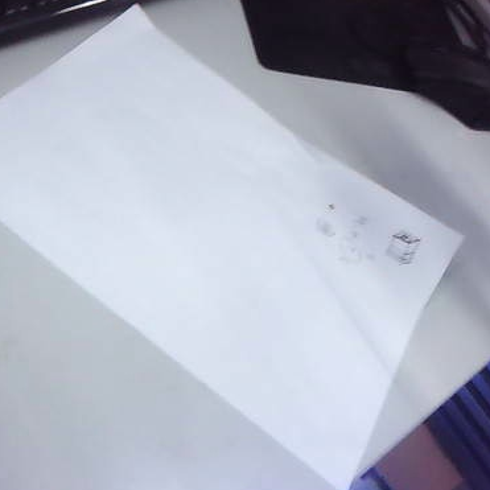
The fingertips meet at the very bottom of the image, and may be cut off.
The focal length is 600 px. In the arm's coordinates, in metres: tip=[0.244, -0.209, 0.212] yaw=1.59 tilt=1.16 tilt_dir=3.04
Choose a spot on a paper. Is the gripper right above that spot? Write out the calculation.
Paper: pixel (278, 272)
Going straight down, the gripper lands: below the image
Error right in the image ≈ 0.123 m
Error up in the image ≈ 0.187 m
Image right, in the arm's axes = (cos(yaw), sin(yaw)) = (cos(1.59), sin(1.59)) = (-0.019, 1.000)
Image up, in the arm's axes = (-sin(yaw), cos(yaw)) = (-1.000, -0.019)
Move = error right × image right + error up × image up = 0.123 × (-0.019, 1.000) + 0.187 × (-1.000, -0.019) = (-0.189, 0.119) m
Goal = tip + move = (0.244, -0.209) + (-0.189, 0.119) = (0.055, -0.090) m
Length of the move = √((-0.189)² + 0.119²) = 0.223 m
Lined up (within 0.02 m)? 0.223 ≥ 0.02, so no
